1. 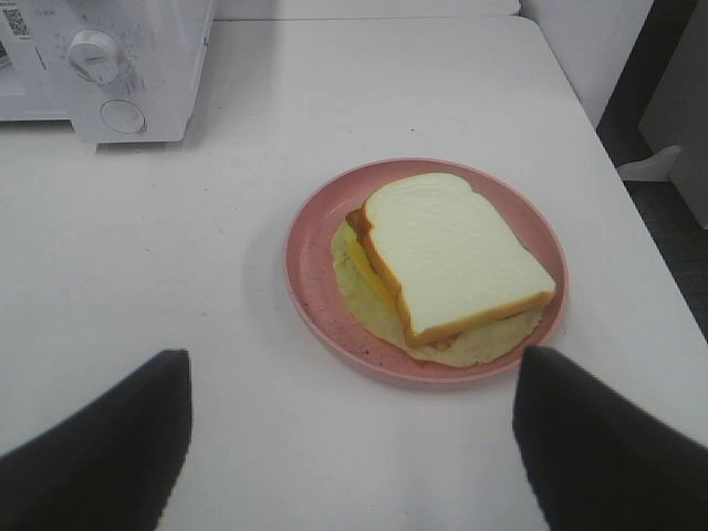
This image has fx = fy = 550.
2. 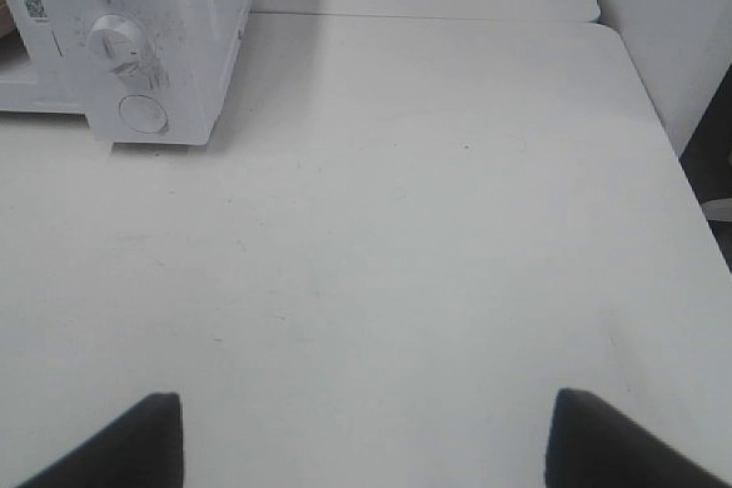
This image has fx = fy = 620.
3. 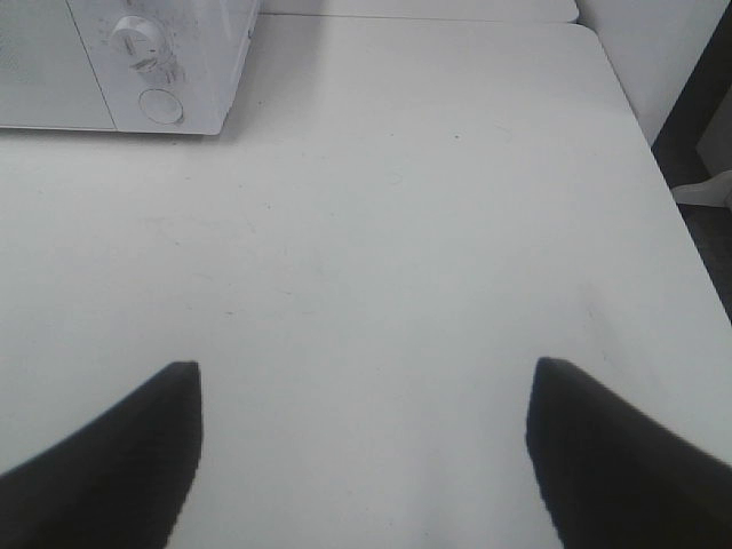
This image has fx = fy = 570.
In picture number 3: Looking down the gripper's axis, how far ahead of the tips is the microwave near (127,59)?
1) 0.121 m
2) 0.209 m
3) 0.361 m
3

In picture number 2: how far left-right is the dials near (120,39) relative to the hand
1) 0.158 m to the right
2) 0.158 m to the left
2

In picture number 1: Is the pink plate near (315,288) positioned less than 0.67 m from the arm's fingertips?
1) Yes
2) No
1

